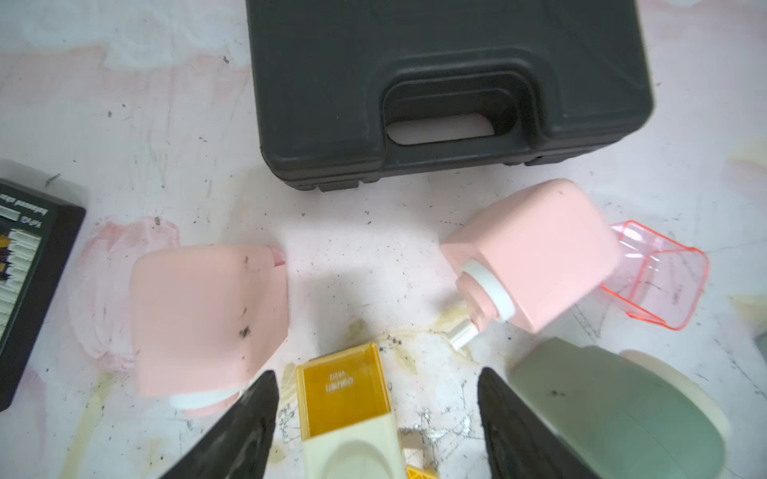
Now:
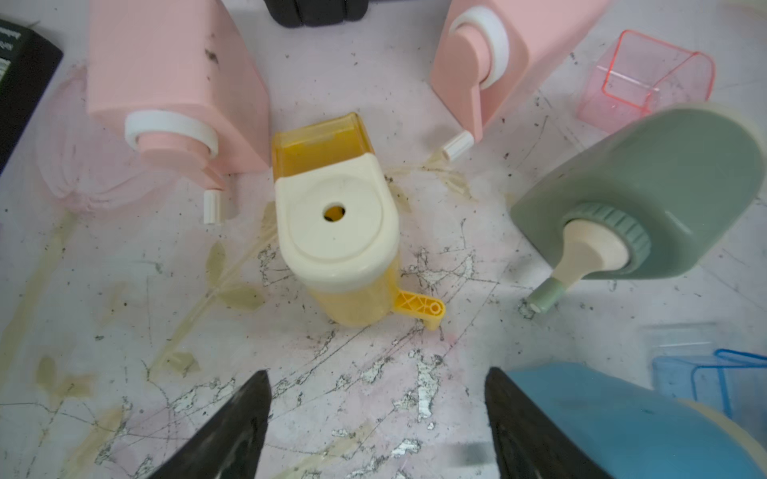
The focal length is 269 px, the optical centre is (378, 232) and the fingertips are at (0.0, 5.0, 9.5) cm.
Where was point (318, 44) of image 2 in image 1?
[334, 202]
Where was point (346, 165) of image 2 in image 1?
[365, 427]
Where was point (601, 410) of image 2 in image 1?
out of view
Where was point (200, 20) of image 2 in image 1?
[231, 299]
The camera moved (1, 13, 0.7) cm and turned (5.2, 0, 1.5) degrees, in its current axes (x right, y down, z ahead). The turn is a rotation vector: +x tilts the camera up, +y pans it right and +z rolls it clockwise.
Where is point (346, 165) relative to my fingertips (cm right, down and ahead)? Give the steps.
Match in image 1: (365, 427)
Lens distortion: small
Corrected for the turn = (365, 427) rotated by (-5.2, 0, -1.5) degrees = (370, 467)
Parallax in y = 467 − 165 = 302 px
Pixels from centre = 467 − 232 = 235 px
Depth = (focal length × move down − pixels from centre × move ahead) / parallax = (269 × 13 − 235 × 0.7) / 302 = (3497 − 164.5) / 302 = 3332.5 / 302 = 11.0 cm
Right of the camera ≈ -1.3 cm
Down from the camera ≈ -2.6 cm
Offset = (right, down, depth) − fingertips = (-1.3, -2.6, 11.0) − (0.0, 5.0, 9.5) = (-1.3, -7.6, 1.5) cm
Between the fingers? no
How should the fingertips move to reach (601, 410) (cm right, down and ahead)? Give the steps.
Match in image 1: out of view, so can't triangulate
Estimated depth ≈ 11.2 cm
Right of the camera ≈ 9.3 cm
Down from the camera ≈ 7.0 cm
Offset = (right, down, depth) − fingertips = (9.3, 7.0, 11.2) − (0.0, 5.0, 9.5) = (9.3, 2.0, 1.7) cm
Between the fingers? no
